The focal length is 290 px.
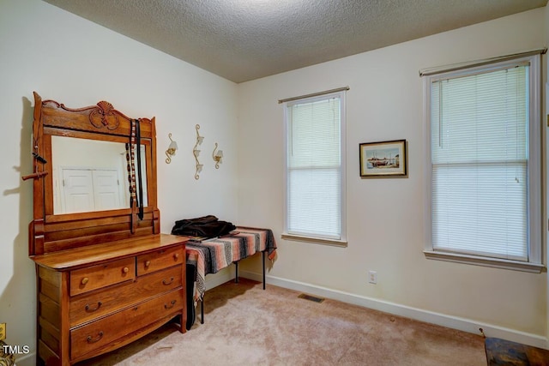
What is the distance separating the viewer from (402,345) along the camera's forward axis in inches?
90.5

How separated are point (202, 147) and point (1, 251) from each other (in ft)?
6.55

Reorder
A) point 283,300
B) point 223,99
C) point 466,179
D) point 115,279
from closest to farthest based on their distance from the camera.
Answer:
point 115,279 → point 466,179 → point 283,300 → point 223,99

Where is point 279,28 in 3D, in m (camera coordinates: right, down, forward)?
(0.04, -1.35, 2.53)

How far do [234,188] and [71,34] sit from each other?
2.33m

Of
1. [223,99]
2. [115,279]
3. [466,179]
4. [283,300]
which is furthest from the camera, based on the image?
[223,99]

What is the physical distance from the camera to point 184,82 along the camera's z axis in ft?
10.6

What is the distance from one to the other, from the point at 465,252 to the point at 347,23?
7.31ft

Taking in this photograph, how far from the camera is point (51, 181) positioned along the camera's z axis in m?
2.12

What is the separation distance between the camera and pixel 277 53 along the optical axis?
3.02 metres

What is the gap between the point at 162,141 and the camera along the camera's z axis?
9.79ft

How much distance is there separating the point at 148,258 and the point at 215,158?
1667 millimetres

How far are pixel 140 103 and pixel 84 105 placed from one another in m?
0.51

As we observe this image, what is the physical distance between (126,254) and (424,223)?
254 centimetres

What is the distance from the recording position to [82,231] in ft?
7.47

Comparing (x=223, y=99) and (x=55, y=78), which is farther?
(x=223, y=99)

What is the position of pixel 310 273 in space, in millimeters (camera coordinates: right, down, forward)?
(417, 1055, 3383)

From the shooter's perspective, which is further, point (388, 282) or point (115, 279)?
point (388, 282)

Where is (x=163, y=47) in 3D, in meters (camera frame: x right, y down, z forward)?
(-1.11, -1.35, 2.88)

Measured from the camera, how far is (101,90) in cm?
248

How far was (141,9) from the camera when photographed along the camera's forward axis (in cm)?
222

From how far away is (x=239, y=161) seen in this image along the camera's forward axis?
13.0 feet
